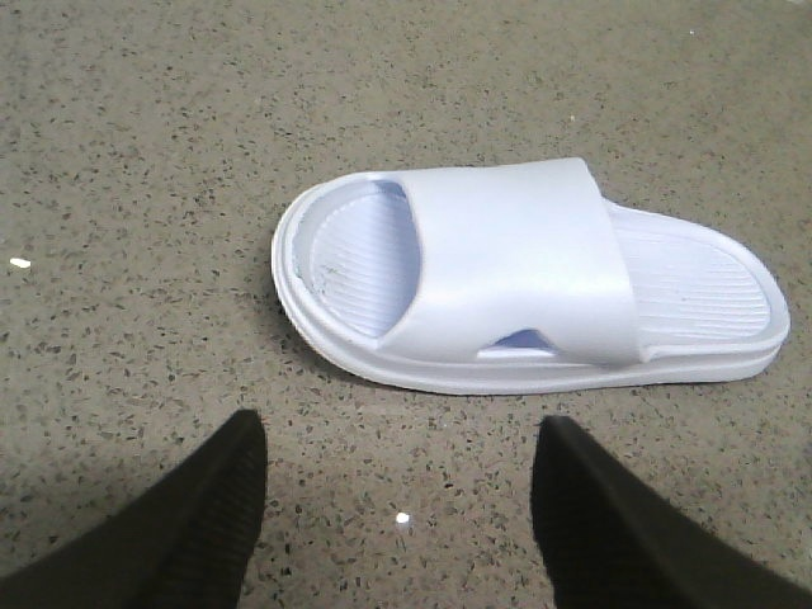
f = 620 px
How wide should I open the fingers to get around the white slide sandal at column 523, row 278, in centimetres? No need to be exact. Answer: 9
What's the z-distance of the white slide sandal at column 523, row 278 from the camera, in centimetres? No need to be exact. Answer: 22
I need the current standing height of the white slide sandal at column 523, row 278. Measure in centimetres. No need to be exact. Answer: 6
